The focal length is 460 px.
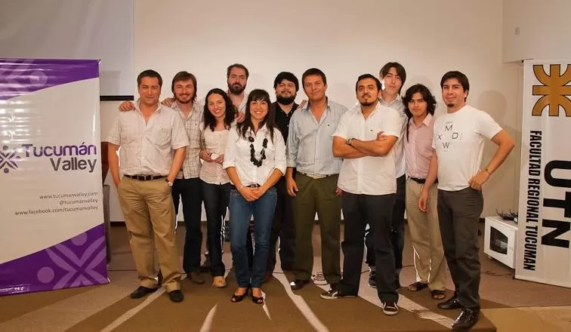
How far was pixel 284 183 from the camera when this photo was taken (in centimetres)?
391

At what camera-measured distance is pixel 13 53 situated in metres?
5.92

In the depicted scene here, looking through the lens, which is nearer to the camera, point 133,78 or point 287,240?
point 287,240

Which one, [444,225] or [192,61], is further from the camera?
[192,61]

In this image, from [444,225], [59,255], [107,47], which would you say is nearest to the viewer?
[444,225]

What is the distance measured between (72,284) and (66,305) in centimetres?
43

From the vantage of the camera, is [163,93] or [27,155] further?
[163,93]

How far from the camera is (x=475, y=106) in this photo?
655 cm

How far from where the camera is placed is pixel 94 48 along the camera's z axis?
237 inches

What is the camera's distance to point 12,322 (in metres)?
3.15

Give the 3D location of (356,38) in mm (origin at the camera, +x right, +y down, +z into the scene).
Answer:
(967, -1742, 6359)

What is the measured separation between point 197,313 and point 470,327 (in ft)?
6.05

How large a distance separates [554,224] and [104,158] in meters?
4.41

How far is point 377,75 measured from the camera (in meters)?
6.45

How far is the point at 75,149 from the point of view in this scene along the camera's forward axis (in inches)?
148

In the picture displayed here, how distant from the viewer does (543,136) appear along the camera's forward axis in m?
3.97

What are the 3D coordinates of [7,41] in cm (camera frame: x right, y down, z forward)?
(-353, -159, 590)

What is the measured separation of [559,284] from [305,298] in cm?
219

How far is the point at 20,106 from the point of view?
11.9 feet

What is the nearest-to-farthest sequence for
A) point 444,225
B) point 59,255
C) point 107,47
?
point 444,225, point 59,255, point 107,47

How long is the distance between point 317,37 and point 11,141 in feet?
13.3

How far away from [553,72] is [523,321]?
83.0 inches

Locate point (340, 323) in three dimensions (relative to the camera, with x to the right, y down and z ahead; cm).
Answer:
(37, 106, 312)
